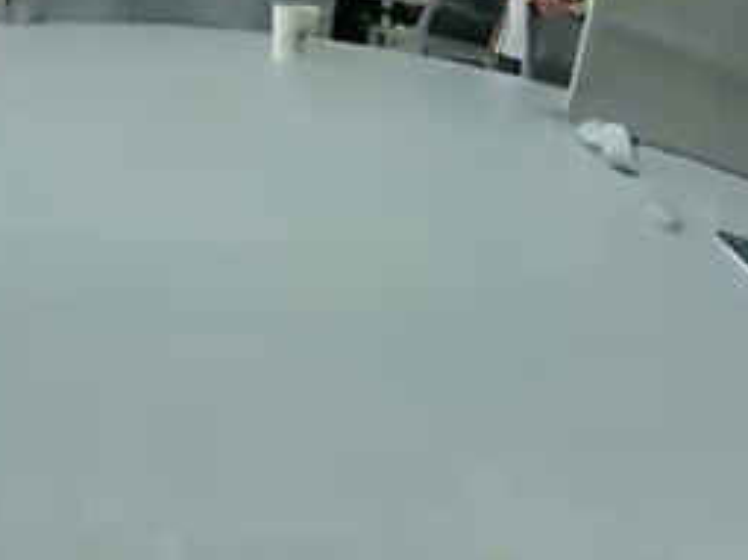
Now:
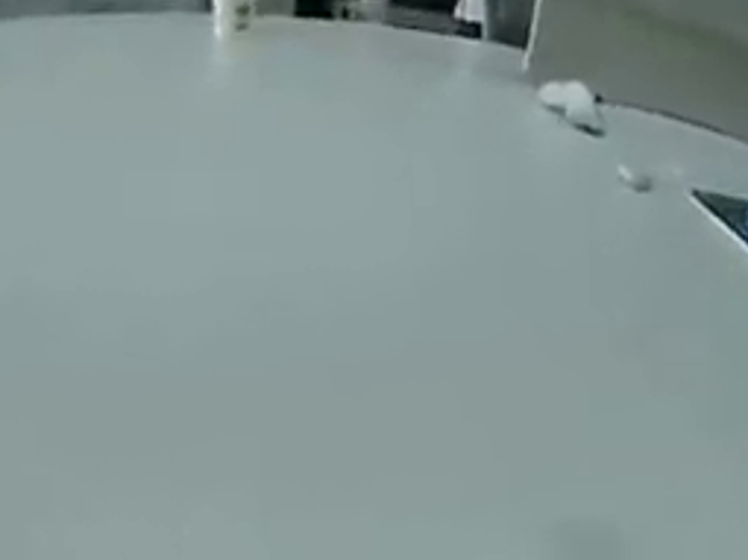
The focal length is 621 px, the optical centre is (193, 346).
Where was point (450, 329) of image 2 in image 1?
[509, 341]
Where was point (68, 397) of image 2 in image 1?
[176, 377]
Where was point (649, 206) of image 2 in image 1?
[679, 245]
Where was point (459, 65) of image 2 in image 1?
[501, 100]
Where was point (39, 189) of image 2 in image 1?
[122, 186]
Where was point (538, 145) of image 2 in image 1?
[577, 181]
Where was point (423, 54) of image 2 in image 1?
[468, 87]
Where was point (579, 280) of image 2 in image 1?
[617, 306]
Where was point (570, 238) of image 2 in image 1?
[608, 269]
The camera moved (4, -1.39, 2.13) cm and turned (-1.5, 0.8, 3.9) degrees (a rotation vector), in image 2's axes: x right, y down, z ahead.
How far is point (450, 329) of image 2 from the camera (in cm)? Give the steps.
In image 1: (509, 341)
Lens distortion: too large to triangulate
Estimated depth ≈ 28.7 cm
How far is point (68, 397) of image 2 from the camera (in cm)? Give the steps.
In image 1: (176, 377)
Lens distortion: small
Corrected for the turn = (176, 377) rotated by (1.5, -0.8, -3.9) degrees = (169, 362)
Parallax in x = 169 − 68 = 101 px
Pixels from centre = 169 − 193 = -24 px
Depth = (focal length × move right − pixels from centre × move ahead) ÷ parallax = (621 × 4 − (-24) × 2.13) ÷ 101 = (2484 − (-51.12)) ÷ 101 = 2535.12 ÷ 101 = 25.1 cm
